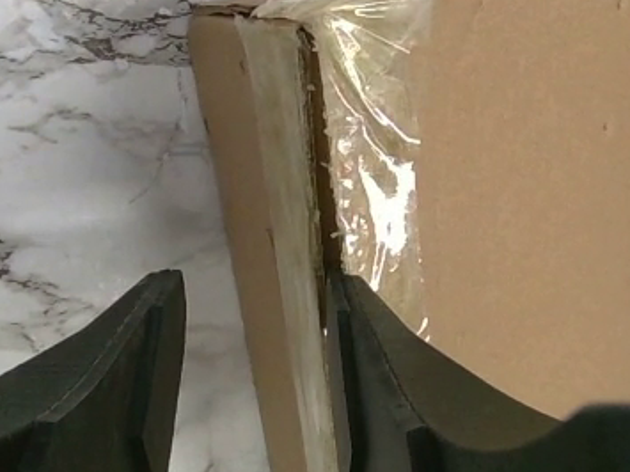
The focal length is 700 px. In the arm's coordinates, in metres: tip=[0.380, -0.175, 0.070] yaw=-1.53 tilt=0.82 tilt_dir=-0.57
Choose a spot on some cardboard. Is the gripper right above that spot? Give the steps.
Cardboard: at (593, 70)
Going straight down, the gripper lands at: (160, 232)
Offset right in the image: about 0.092 m
Offset up in the image: about 0.045 m
Image right, in the arm's axes = (cos(yaw), sin(yaw)) = (cos(-1.53), sin(-1.53)) = (0.041, -0.999)
Image up, in the arm's axes = (-sin(yaw), cos(yaw)) = (0.999, 0.041)
Move = offset right * image right + offset up * image up = 0.092 * (0.041, -0.999) + 0.045 * (0.999, 0.041) = (0.049, -0.090) m
New position = tip + move = (0.380, -0.175) + (0.049, -0.090) = (0.429, -0.265) m
Distance to move = sqrt(0.049^2 + (-0.090)^2) = 0.102 m
Lined up (within 0.02 m)? 0.102 >= 0.02, so no
